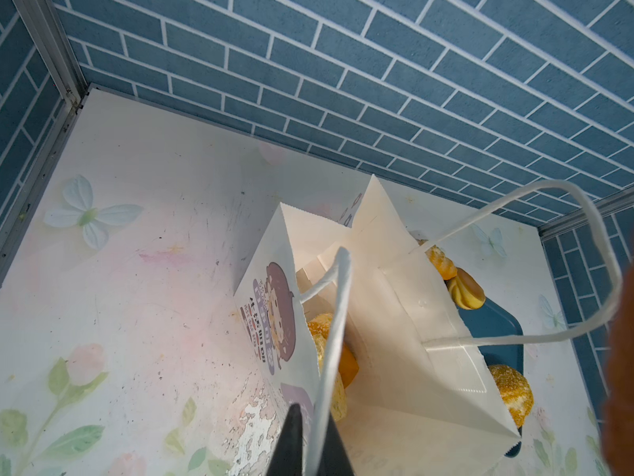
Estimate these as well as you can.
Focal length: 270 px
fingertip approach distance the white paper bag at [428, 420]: 4 inches
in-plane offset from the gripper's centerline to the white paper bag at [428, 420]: Right 4 inches and down 6 inches
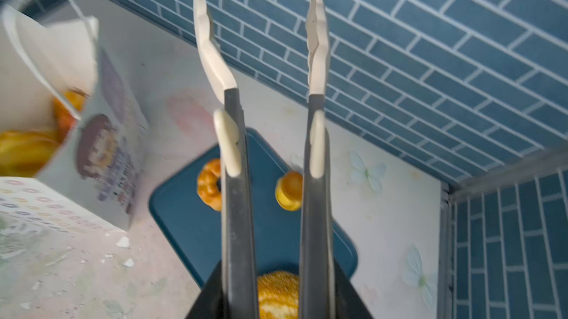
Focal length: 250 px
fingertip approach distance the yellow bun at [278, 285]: 8 inches
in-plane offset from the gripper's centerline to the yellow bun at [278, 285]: Right 0 inches and down 13 inches
